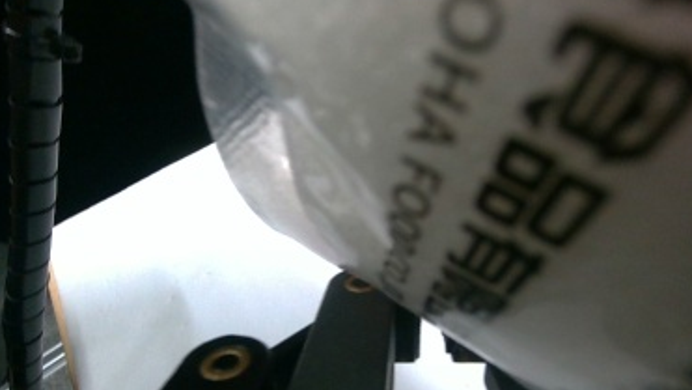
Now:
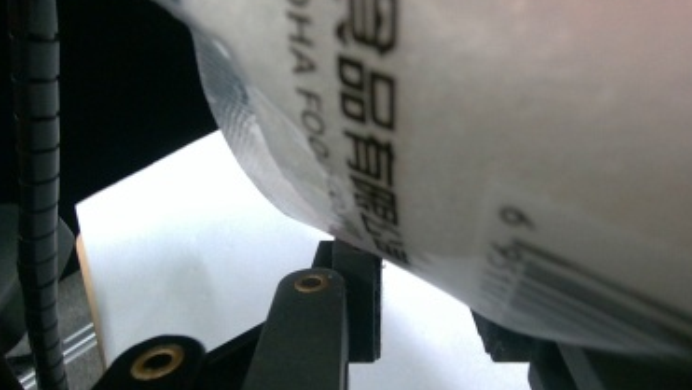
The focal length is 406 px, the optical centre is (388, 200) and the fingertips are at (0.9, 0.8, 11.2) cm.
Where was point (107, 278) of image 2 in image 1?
[80, 308]
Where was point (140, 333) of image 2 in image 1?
[117, 368]
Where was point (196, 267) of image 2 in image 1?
[174, 296]
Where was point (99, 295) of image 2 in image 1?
[72, 326]
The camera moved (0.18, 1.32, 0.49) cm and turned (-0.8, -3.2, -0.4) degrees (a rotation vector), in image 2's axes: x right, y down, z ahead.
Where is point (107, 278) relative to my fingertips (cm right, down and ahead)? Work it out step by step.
In image 1: (80, 308)
Lens distortion: small
With the camera's turn undone = (80, 308) rotated by (0.8, 3.2, 0.4) degrees = (115, 296)
Shift in y = 296 - 278 = 18 px
Pixels from centre = 296 - 200 = 96 px
Depth = (focal length × move down - pixels from centre × move ahead) / shift = (406 × 1.32 - 96 × 0.49) / 18 = (535.92 - 47.04) / 18 = 488.88 / 18 = 27.2 cm
Right of the camera ≈ -19.0 cm
Down from the camera ≈ 5.3 cm
From the fingertips = (right, down, depth) - fingertips = (-19.0, 5.3, 27.2) - (0.9, 0.8, 11.2) = (-19.9, 4.5, 16.0) cm
If I closed now, would that point be between the fingertips? no
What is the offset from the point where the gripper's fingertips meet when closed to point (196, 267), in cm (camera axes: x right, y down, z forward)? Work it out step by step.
In image 1: (174, 296)
Lens distortion: small
With the camera's turn undone = (174, 296) rotated by (0.8, 3.2, 0.4) degrees = (202, 286)
Shift in y = 286 - 267 = 19 px
Pixels from centre = 286 - 200 = 86 px
Depth = (focal length × move down - pixels from centre × move ahead) / shift = (406 × 1.32 - 86 × 0.49) / 19 = (535.92 - 42.14) / 19 = 493.78 / 19 = 26.0 cm
Right of the camera = (x - centre x) × depth / focal length = (196 - 388) × 26.0 / 406 = -12.3 cm
Down from the camera = (y - centre y) × depth / focal length = (267 - 200) × 26.0 / 406 = 4.3 cm
From the fingertips = (right, down, depth) - fingertips = (-12.3, 4.3, 26.0) - (0.9, 0.8, 11.2) = (-13.2, 3.5, 14.8) cm
If I closed now, would that point be between the fingertips? no
